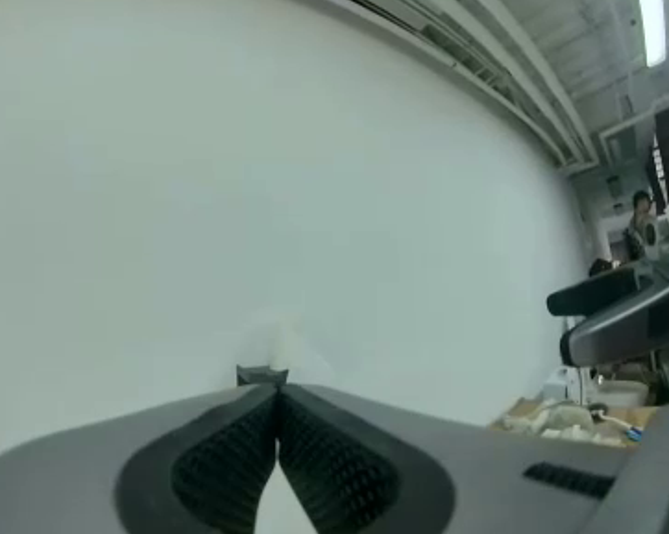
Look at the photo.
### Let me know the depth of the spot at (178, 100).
54.3 centimetres.

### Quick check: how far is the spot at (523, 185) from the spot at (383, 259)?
~155.0 centimetres

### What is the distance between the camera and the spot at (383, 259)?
I'd say 84.1 centimetres.

